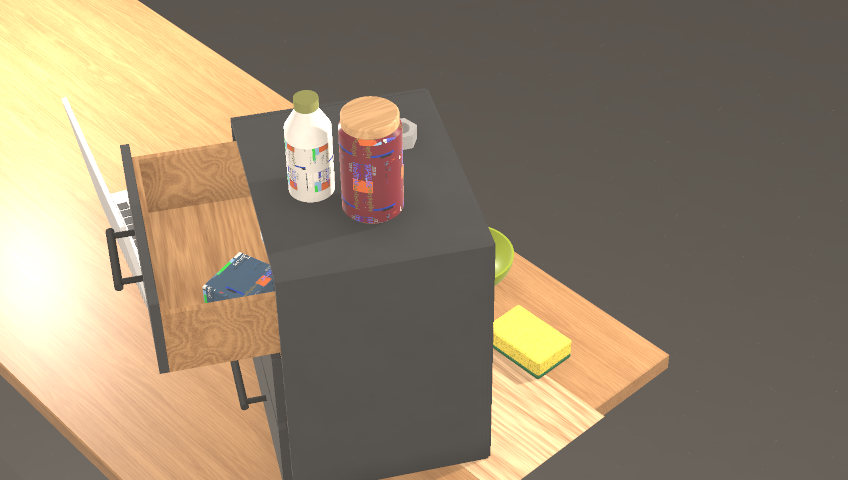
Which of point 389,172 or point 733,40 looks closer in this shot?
point 389,172

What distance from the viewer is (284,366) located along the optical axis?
6.473ft

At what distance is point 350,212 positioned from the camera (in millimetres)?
1960

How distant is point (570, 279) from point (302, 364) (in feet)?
5.882

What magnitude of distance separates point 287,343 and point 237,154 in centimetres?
31.5

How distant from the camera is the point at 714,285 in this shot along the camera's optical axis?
3686 mm

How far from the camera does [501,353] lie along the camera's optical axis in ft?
7.603

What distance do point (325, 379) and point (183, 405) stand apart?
328 millimetres

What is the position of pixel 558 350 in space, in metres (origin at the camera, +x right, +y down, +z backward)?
(0.186, 0.153, -2.280)

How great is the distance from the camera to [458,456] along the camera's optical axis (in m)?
2.154

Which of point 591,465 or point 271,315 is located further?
point 591,465

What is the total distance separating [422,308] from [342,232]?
13.2cm

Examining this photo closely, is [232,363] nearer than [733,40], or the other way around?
[232,363]

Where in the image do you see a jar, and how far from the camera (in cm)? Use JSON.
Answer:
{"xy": [371, 159], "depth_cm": 189.5}

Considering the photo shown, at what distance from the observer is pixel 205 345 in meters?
1.936

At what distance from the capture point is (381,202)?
76.32 inches

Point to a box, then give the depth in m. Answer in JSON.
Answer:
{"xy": [239, 279], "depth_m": 2.026}

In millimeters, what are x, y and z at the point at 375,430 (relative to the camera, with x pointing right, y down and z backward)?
(-61, 241, -2084)

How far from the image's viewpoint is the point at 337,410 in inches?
80.45
